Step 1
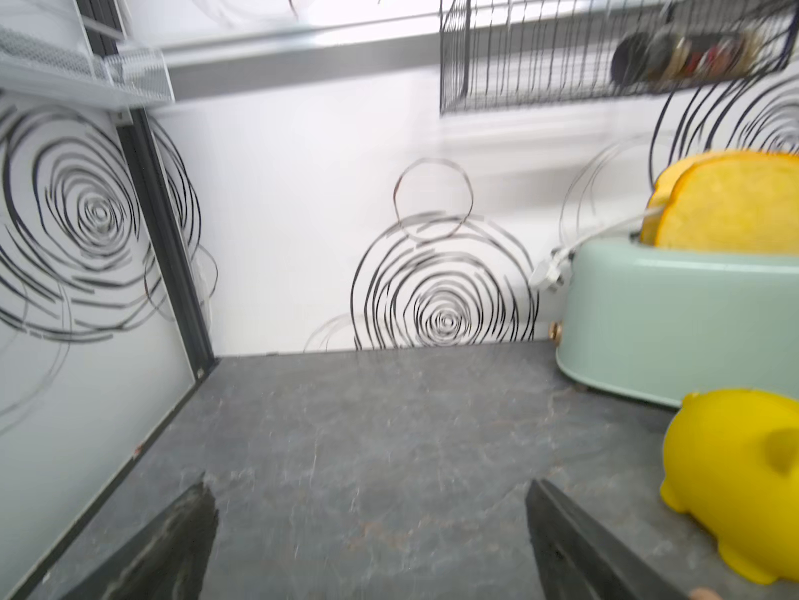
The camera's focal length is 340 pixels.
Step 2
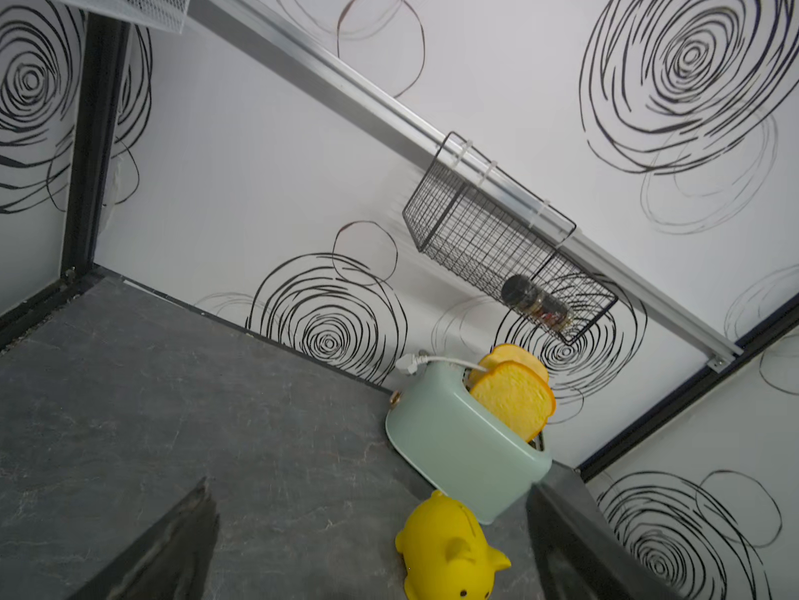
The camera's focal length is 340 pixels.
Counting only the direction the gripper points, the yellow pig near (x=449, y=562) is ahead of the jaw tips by 15 cm.
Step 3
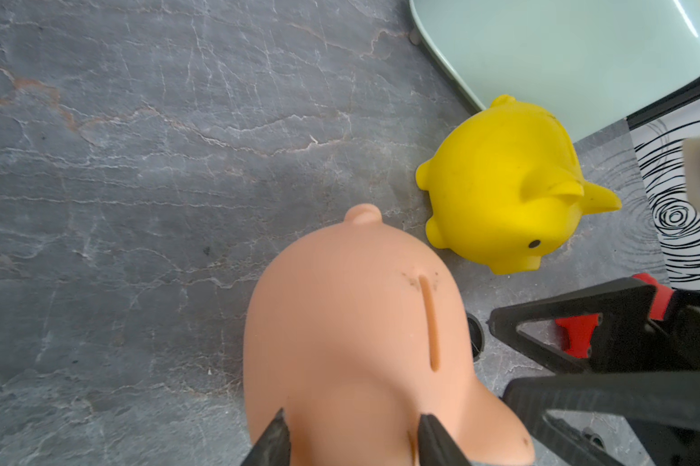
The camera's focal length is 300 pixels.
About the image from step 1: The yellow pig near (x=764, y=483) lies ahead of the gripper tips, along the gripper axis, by 7 cm.
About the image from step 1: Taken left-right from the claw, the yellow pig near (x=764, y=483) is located 24 cm to the right.
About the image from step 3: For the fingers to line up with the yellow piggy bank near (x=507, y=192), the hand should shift 10 cm to the right.
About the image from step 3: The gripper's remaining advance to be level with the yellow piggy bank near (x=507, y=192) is 13 cm.
